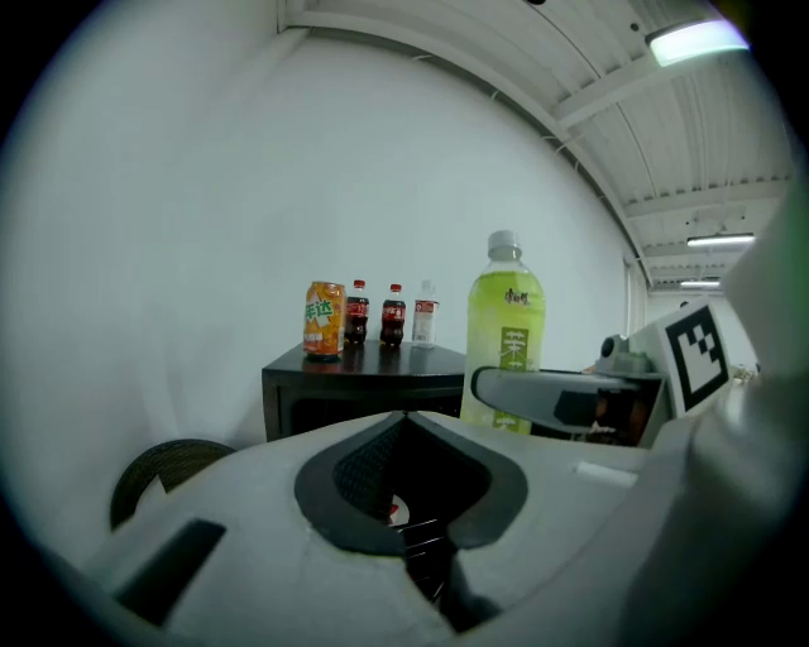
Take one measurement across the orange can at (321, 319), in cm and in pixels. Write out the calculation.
True size ≈ 5.9 cm
Opposite edges: (304, 319), (343, 321)
Size in pixels = sqrt((343 - 304)^2 + (321 - 319)^2) = 39 px
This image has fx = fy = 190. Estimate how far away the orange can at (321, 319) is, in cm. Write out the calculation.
Depth = focal length * true size / size in pixels = 190 * 5.9 / 39 = 28.7 cm
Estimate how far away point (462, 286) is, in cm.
72.2
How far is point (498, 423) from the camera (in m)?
0.116
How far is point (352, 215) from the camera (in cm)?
57.1
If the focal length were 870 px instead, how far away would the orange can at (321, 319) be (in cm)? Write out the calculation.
Depth = focal length * true size / size in pixels = 870 * 5.9 / 39 = 131.6 cm
